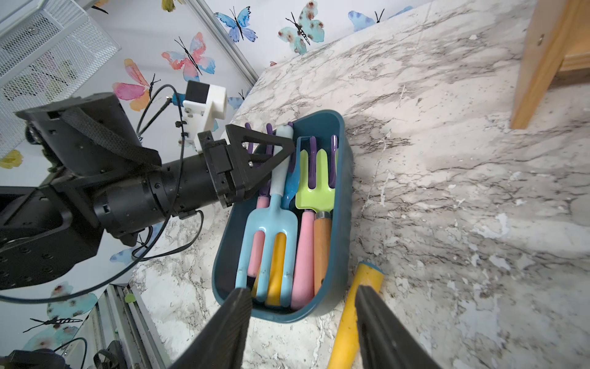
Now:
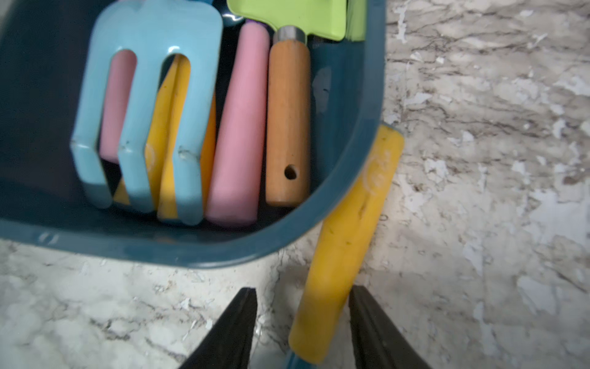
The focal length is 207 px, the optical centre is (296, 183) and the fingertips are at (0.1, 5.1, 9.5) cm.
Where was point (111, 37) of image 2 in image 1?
[254, 224]
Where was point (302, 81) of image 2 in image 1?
[326, 236]
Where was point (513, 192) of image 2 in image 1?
[448, 301]
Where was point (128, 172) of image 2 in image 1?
[260, 284]
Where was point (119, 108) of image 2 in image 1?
[258, 254]
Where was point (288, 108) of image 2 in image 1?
[322, 250]
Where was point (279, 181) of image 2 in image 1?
[318, 285]
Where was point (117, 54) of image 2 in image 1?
[257, 231]
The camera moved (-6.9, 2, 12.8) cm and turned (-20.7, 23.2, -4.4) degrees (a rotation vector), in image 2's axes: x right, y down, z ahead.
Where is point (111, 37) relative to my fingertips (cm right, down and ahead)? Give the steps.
Same point in image 1: (254, 224)
Lens distortion: small, but non-square pixels can throw off triangulation
Depth ~ 10.3 cm
Right of the camera ~ -9.3 cm
Down from the camera ~ -6.8 cm
From the fingertips = (right, down, depth) - fingertips = (-9.3, -6.8, 10.3) - (0.1, 5.1, 9.5) = (-9.4, -11.9, 0.8) cm
Between the fingers? no
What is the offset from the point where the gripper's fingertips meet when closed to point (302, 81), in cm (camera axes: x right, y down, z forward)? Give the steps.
Same point in image 1: (326, 236)
Lens distortion: small, but non-square pixels can throw off triangulation
Depth ~ 10.6 cm
Right of the camera ~ 0.3 cm
Down from the camera ~ -4.9 cm
From the fingertips = (right, down, depth) - fingertips = (0.3, -4.9, 10.6) - (0.1, 5.1, 9.5) = (0.2, -10.0, 1.1) cm
Between the fingers? no
